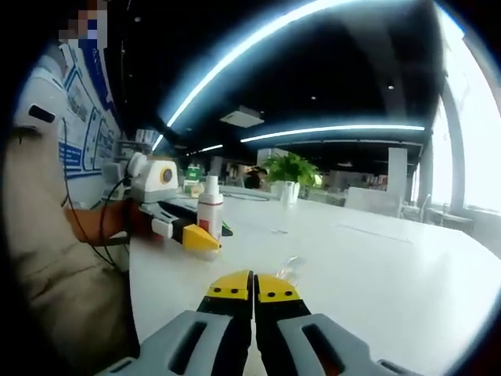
- Imagine a barrier running down the right edge of the frame. Which would be nearer to it sideways, the bottle at pixel (209, 211) or the potted plant?
- The potted plant.
- From the camera, which is not to the right of the other, the potted plant or the bottle at pixel (209, 211)?
- The bottle.
- In a nearest-first ordering of the potted plant and the bottle at pixel (209, 211) by distance from the camera, would placing the bottle at pixel (209, 211) second be correct or wrong?
- Wrong.
